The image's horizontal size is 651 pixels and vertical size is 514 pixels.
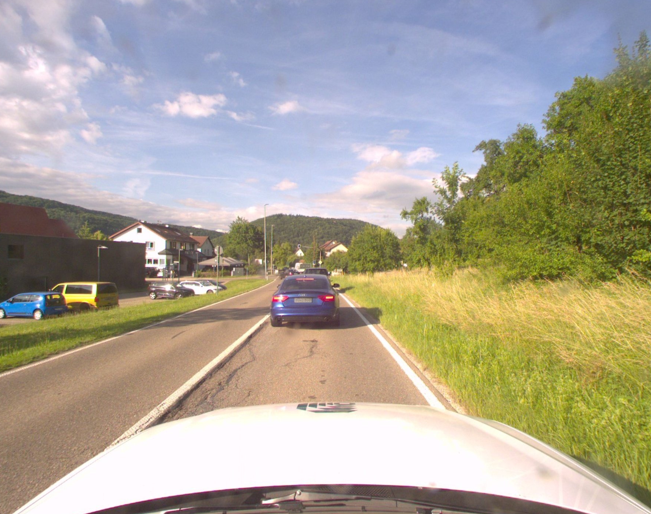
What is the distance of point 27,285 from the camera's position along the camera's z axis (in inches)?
1213

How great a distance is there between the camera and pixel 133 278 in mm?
43042

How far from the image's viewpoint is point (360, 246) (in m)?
42.9

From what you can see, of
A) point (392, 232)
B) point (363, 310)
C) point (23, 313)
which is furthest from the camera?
point (392, 232)

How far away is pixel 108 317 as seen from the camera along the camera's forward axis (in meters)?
14.2

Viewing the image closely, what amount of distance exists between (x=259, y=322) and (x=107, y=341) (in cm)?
380

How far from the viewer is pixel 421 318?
892 cm

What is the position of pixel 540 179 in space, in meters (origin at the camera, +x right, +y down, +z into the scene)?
(6.93, -2.44, 11.75)

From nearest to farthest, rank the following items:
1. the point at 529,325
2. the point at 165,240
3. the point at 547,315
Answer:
1. the point at 547,315
2. the point at 529,325
3. the point at 165,240

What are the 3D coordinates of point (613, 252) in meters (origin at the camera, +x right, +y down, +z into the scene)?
(6.83, -0.09, 8.60)

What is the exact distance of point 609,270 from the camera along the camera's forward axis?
868 cm

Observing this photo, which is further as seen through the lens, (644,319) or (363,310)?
(363,310)

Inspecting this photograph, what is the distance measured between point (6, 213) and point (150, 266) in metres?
35.4

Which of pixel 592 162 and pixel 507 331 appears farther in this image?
pixel 592 162

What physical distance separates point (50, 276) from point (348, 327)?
35.3 metres

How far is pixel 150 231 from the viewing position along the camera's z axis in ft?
222

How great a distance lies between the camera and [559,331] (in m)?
5.50

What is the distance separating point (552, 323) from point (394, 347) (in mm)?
2700

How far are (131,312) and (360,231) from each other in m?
31.1

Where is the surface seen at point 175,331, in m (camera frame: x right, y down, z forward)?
(-3.68, 1.82, 8.69)

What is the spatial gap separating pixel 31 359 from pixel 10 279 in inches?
1133

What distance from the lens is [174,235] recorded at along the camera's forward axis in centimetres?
7457

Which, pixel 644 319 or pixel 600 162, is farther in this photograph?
pixel 600 162
